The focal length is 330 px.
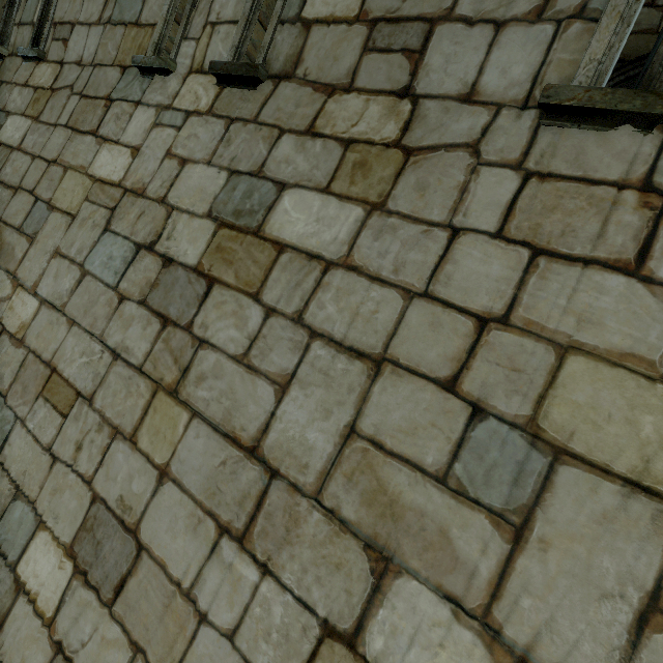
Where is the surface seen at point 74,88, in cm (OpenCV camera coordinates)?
(-250, -236, 321)

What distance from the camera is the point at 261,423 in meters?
1.67

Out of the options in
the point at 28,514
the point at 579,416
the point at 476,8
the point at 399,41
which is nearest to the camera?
the point at 579,416

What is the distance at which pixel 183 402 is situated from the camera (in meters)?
1.86

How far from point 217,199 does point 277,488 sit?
1.76 metres

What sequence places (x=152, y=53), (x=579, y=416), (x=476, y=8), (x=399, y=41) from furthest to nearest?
1. (x=152, y=53)
2. (x=399, y=41)
3. (x=476, y=8)
4. (x=579, y=416)

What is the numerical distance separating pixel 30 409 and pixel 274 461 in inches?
77.2

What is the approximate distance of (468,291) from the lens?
1454 mm

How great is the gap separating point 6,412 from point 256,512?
217 centimetres

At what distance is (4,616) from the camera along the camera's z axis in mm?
1971

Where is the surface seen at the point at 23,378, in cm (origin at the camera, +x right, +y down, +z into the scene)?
(-224, 34, 241)

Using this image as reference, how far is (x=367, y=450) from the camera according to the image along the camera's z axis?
1.45 meters

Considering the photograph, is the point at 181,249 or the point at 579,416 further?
the point at 181,249

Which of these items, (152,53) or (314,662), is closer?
(314,662)

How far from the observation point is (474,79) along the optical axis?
168 centimetres

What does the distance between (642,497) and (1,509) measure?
3.44 meters

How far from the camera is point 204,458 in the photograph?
1.72 metres

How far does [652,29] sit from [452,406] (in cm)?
640

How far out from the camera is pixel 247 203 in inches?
81.0

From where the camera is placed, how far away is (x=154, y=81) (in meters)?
2.73

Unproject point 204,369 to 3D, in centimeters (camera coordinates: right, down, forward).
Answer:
(-71, 21, 186)

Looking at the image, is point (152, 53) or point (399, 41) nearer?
point (399, 41)

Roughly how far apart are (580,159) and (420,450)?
4.66 feet
